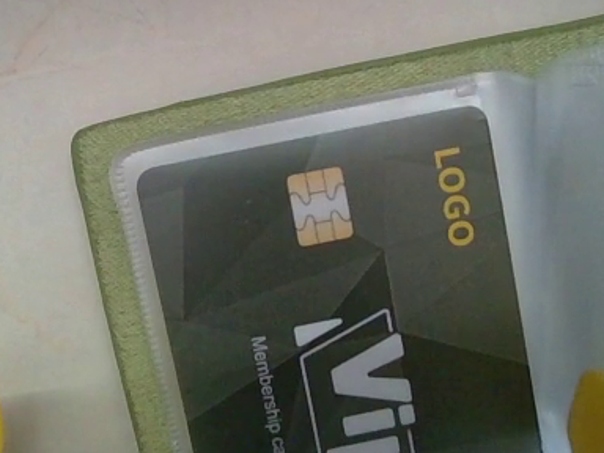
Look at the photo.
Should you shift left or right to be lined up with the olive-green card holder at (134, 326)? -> left
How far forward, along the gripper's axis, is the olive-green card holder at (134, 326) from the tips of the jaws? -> about 1.3cm
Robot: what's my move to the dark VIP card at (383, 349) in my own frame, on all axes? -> right by 1.6cm / up by 0.3cm / forward by 0.9cm
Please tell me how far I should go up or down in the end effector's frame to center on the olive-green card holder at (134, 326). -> up by 0.5cm
